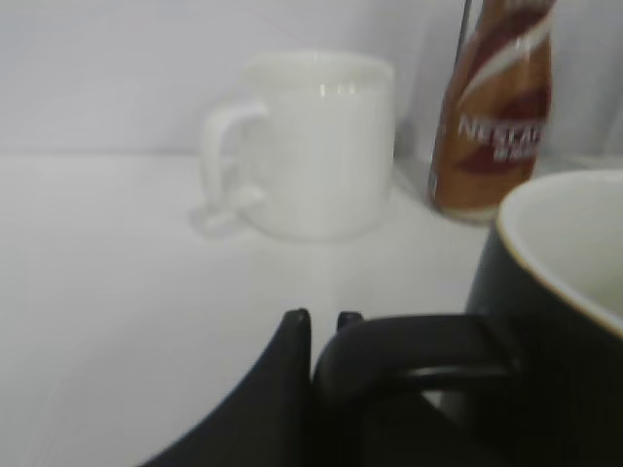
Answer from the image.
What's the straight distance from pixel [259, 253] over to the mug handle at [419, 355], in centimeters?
18.2 centimeters.
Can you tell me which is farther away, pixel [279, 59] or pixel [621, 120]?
Pixel [621, 120].
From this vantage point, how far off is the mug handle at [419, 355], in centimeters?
7.2 centimeters.
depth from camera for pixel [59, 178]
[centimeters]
31.6 centimeters.
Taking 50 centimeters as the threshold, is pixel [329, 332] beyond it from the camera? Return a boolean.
False
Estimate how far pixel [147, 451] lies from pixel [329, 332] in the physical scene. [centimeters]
8.0 centimeters.
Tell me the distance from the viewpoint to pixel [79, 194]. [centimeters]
29.9 centimeters.
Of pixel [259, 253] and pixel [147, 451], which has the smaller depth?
Pixel [147, 451].
